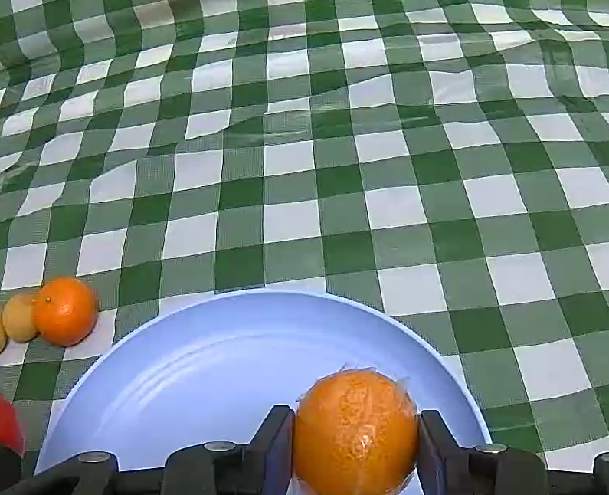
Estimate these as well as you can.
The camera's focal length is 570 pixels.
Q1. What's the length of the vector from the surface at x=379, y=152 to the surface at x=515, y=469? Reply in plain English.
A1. 30.1cm

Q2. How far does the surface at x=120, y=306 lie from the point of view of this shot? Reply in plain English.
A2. Approximately 31.9cm.

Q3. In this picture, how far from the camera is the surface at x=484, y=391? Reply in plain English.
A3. It's about 25.6cm away.

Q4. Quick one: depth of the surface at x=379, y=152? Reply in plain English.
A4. Approximately 36.9cm.

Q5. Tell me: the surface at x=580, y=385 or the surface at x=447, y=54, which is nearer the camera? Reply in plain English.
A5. The surface at x=580, y=385, by the look of it.

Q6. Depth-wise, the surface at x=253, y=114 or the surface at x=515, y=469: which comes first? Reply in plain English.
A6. Should be the surface at x=515, y=469.

